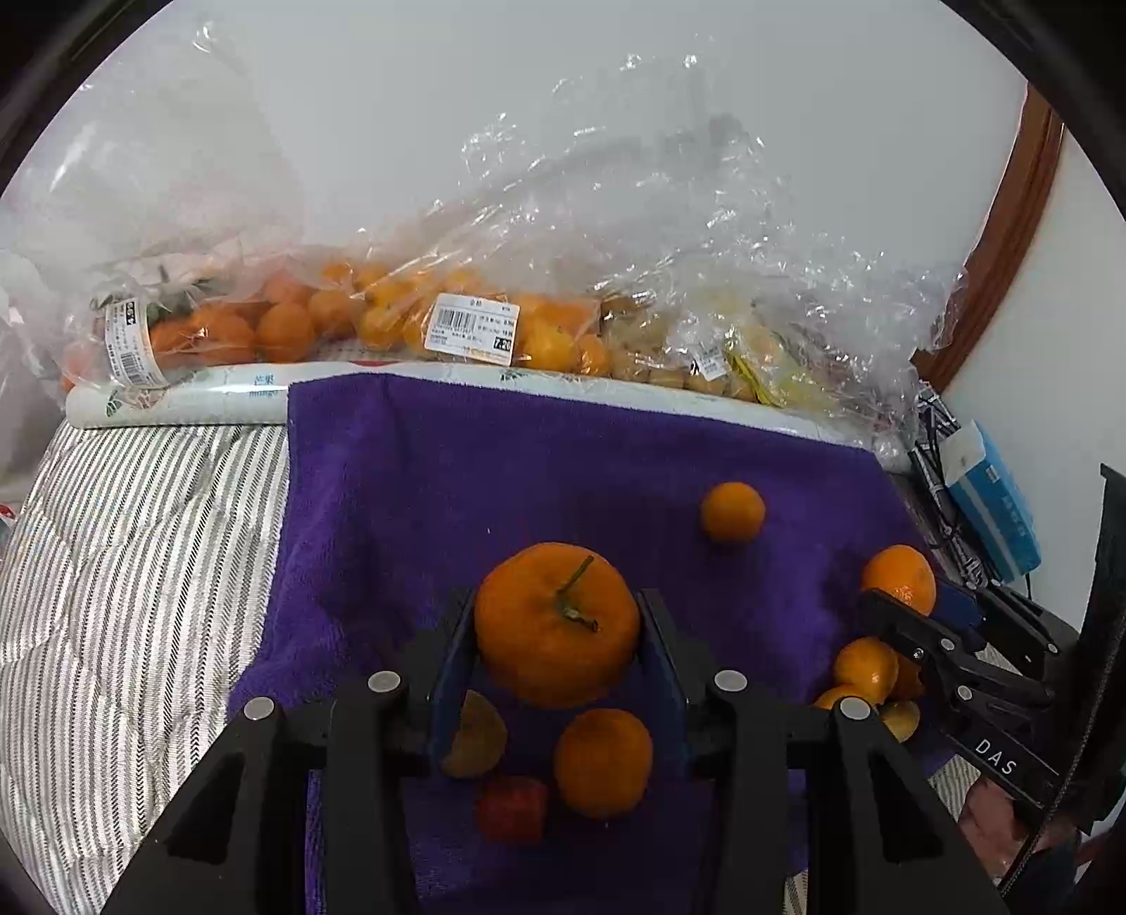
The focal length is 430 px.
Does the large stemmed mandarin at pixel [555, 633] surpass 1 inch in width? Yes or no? yes
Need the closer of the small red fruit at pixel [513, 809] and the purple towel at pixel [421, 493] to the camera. the small red fruit
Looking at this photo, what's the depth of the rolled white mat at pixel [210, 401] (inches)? 6.7 inches
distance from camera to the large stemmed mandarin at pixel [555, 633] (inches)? 3.7 inches
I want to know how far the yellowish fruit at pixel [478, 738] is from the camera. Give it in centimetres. 10.8 centimetres
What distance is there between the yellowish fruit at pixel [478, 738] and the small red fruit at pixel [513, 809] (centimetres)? 2.4 centimetres
